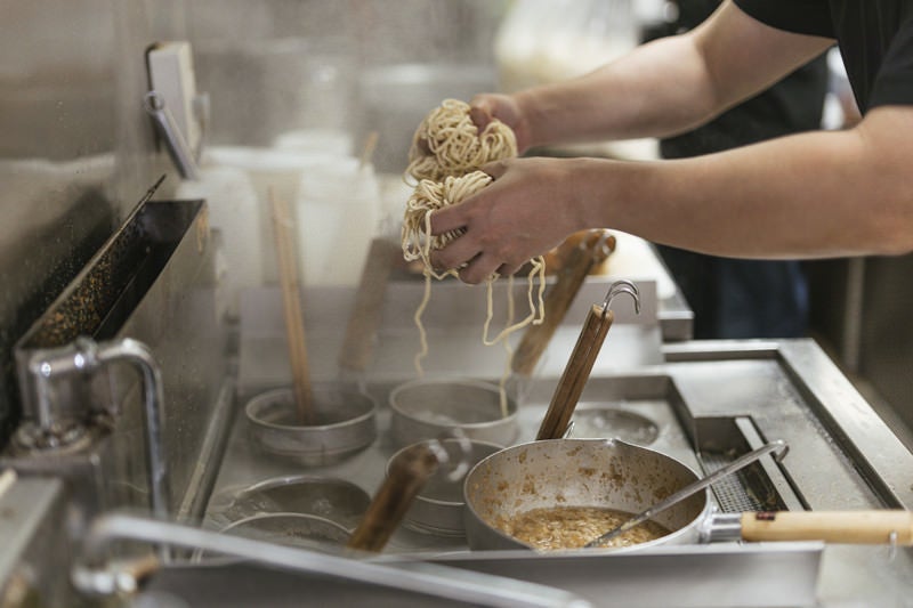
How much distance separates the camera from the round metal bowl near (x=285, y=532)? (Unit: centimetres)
132.5 centimetres
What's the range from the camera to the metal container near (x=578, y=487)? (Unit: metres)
1.320 metres
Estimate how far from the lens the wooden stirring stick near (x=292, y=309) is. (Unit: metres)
1.548 metres
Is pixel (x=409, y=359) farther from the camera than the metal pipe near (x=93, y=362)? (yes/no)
yes
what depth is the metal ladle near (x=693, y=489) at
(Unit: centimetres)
121.2 centimetres
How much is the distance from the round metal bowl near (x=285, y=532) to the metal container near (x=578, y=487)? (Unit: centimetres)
25.5 centimetres
